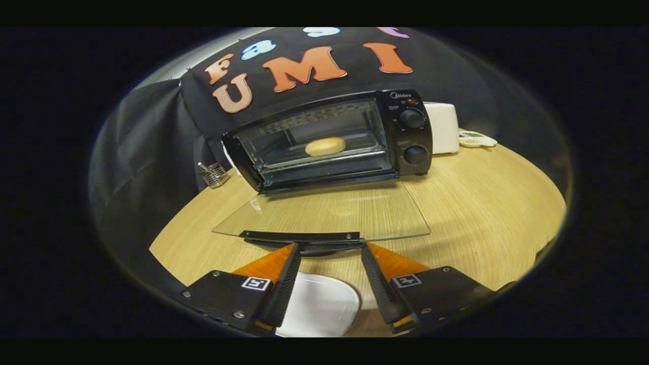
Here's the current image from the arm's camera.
How far back from the lens is the point at column 405, row 201 (inches)? No need to be exact. Return JSON. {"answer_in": 10}
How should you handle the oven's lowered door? Move it gently by its black handle and avoid pressing down on the glass panel.
What's the distance from my viewpoint to the white appliance located at column 443, row 126 (inches)? No need to be exact. Return JSON. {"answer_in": 11}
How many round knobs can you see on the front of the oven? Two knobs.
Compare the depth of the pale golden bun located at column 325, row 146 and the white plate located at column 319, row 306; which is closer to the camera? Return JSON. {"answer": "white plate"}
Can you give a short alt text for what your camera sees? A gripper faces an open black toaster oven with a bread roll inside, on a light wooden table.
